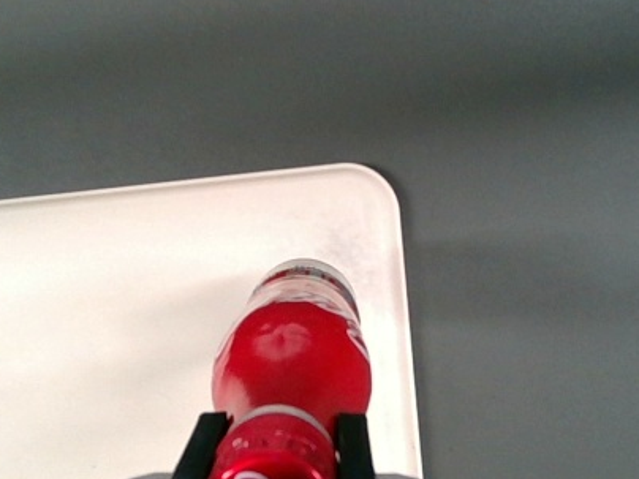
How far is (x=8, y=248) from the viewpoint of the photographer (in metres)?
0.430

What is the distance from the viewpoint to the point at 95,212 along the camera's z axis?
42.1cm

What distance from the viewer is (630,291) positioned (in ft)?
1.325

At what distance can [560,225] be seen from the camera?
1.316ft

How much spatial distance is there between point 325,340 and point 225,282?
0.838 ft

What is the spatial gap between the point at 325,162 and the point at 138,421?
230 mm

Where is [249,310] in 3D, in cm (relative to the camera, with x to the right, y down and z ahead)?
(-2.3, 2.3, 19.7)

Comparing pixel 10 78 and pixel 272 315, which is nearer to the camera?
pixel 272 315

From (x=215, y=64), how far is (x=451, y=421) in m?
0.292

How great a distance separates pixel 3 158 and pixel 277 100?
0.197 metres

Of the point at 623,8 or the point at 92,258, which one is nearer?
the point at 623,8

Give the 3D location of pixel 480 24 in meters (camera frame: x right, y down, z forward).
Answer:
(0.102, -0.137, 0.388)

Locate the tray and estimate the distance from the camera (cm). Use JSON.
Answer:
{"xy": [52, 334], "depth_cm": 43.6}

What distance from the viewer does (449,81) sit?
15.50 inches

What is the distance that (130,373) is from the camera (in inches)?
17.12

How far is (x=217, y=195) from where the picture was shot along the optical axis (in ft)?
1.354

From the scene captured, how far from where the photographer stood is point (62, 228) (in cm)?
42.5

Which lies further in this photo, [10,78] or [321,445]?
[10,78]
